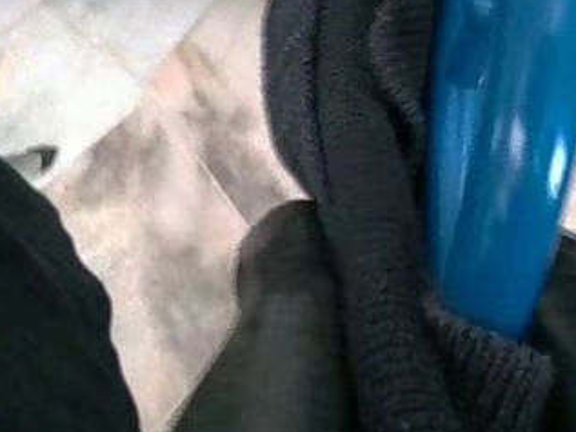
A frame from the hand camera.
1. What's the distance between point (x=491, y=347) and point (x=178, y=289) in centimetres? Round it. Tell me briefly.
roughly 84 centimetres
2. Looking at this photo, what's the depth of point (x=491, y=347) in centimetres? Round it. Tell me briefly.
Approximately 6 centimetres.
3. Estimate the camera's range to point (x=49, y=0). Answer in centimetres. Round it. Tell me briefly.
Point (x=49, y=0) sits about 106 centimetres away.
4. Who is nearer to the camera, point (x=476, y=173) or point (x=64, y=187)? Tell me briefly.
Going with point (x=476, y=173).
